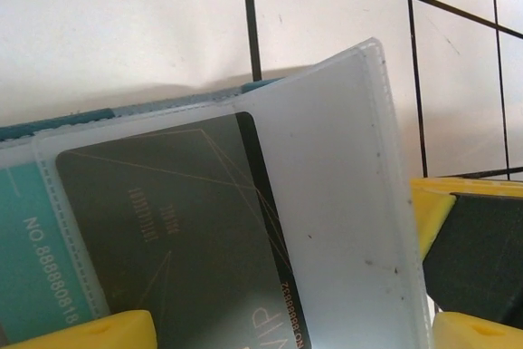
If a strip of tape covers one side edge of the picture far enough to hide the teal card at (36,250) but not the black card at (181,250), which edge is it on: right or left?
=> left
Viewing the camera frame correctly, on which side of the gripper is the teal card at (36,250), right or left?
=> left
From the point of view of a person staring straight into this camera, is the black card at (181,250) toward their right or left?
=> right
